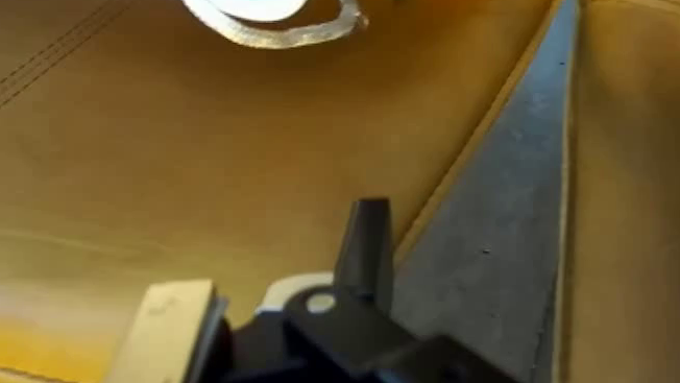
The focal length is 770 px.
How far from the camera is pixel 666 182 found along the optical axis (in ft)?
0.90

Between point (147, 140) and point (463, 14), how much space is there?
0.14 meters

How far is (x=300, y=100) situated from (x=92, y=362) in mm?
128

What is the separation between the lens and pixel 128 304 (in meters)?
0.26

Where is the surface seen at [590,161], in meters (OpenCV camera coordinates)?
(0.097, -0.011, 0.285)

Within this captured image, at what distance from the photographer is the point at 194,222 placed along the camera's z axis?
282 mm

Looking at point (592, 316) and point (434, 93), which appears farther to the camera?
point (434, 93)

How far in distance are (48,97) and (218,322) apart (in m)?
0.26

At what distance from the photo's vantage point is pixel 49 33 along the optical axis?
0.37 metres

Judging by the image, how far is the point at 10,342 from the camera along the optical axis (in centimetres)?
26.2

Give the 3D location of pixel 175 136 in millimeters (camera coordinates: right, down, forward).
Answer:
(-64, -23, 321)

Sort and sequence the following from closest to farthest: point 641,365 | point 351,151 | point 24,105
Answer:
1. point 641,365
2. point 351,151
3. point 24,105

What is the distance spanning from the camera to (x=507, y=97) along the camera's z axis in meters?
0.31

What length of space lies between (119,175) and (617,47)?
21.5 centimetres

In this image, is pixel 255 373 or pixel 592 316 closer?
pixel 255 373

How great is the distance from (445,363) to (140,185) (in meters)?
0.23

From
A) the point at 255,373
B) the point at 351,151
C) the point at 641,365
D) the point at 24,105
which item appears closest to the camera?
the point at 255,373

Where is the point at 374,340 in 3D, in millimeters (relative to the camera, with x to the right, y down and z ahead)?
(5, 20, 106)

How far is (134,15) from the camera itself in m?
0.38

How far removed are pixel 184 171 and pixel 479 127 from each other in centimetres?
11.4

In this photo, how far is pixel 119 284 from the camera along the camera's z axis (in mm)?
266

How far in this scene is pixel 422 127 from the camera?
29.3 cm

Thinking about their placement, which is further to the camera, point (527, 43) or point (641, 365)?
point (527, 43)
